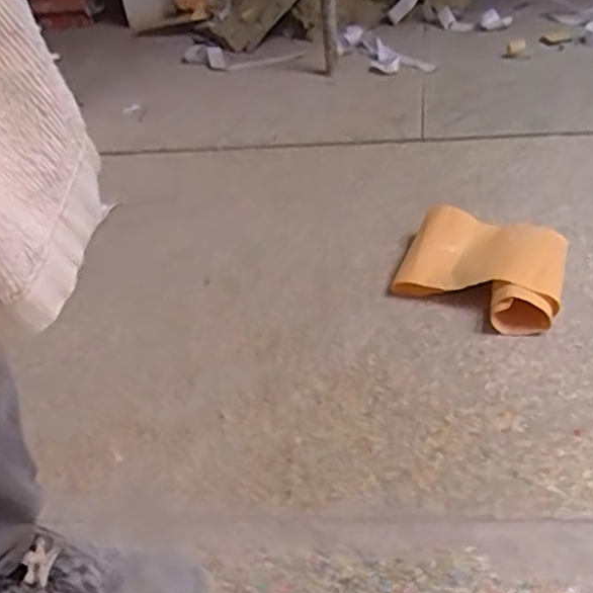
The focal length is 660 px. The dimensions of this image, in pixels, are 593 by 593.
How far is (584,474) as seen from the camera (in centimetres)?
75.4

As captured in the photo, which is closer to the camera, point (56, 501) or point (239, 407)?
point (56, 501)

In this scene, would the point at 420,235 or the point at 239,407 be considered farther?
the point at 420,235

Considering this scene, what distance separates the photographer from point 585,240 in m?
1.19

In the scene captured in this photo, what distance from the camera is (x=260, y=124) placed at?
1.89 meters

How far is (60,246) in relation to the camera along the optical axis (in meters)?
0.21

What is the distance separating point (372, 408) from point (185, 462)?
0.26 meters

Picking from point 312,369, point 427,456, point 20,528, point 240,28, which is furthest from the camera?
point 240,28

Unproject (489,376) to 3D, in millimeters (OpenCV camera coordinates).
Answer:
(282, 117, 921)

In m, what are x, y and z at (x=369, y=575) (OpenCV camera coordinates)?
(0.081, 0.309, 0.687)

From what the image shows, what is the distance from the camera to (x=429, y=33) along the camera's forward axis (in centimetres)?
228.2

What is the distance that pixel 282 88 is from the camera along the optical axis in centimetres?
205.9

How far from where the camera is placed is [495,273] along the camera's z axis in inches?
39.60

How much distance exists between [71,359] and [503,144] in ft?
3.37

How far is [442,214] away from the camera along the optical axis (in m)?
1.21

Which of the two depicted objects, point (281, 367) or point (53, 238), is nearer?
point (53, 238)

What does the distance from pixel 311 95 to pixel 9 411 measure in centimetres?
153.6

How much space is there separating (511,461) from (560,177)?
2.685 feet

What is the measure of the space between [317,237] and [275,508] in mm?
720

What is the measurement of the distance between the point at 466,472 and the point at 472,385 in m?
0.16

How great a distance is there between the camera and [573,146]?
148.5 centimetres

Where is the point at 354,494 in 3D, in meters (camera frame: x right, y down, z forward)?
(0.073, 0.247, 0.789)

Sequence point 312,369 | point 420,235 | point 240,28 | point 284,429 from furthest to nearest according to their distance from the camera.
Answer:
point 240,28 → point 420,235 → point 312,369 → point 284,429
